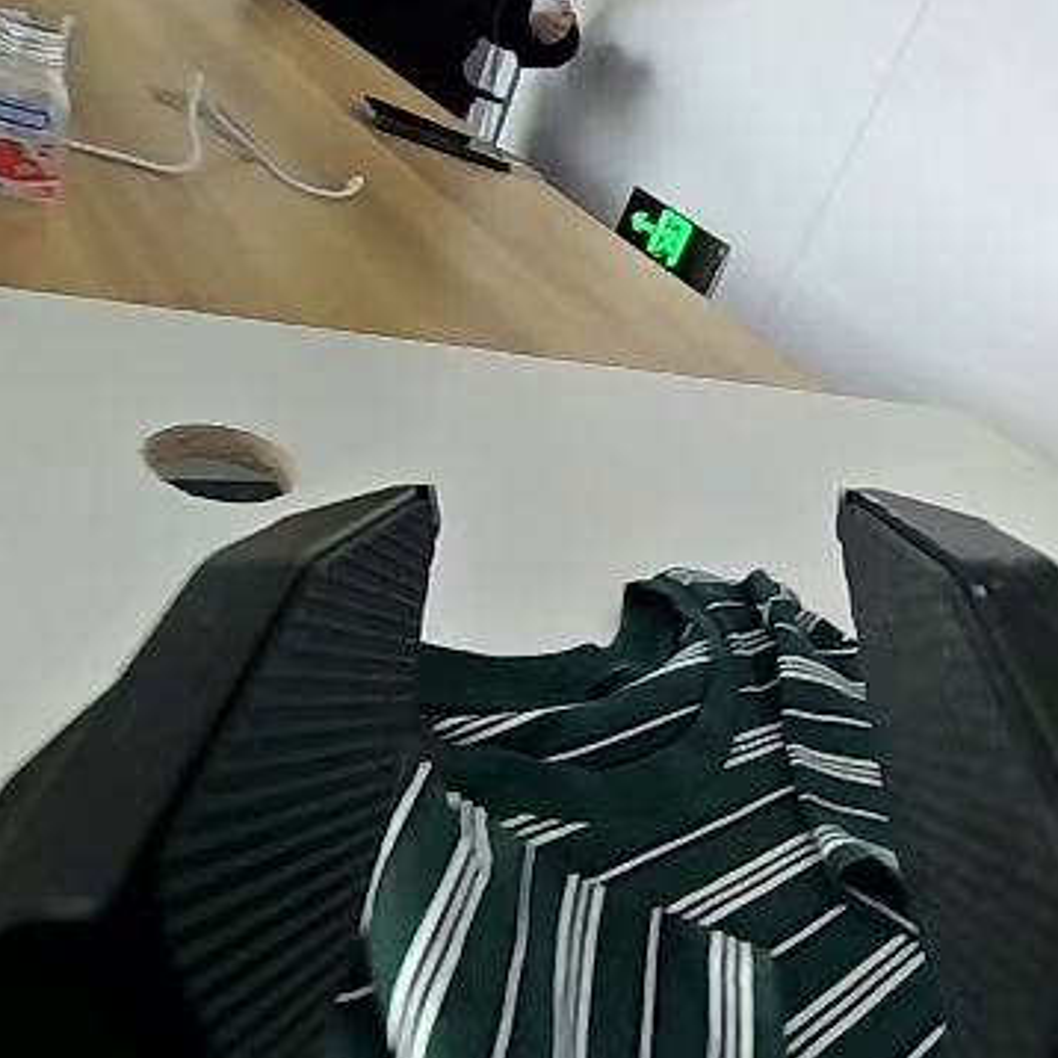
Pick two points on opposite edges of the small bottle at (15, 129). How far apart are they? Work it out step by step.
Physical span ≈ 8.0 cm
Edges: (8, 193), (28, 14)
Span in pixels = √((28 - 8)² + (193 - 14)²) = 180 px
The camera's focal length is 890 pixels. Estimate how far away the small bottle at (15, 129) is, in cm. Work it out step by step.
Depth = focal length × physical span / span in pixels = 890 × 8.0 / 180 = 39.6 cm
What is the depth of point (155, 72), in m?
0.692
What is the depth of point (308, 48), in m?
1.053
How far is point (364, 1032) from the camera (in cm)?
17.0
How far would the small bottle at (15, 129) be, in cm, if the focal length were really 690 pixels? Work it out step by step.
Depth = focal length × physical span / span in pixels = 690 × 8.0 / 180 = 30.7 cm
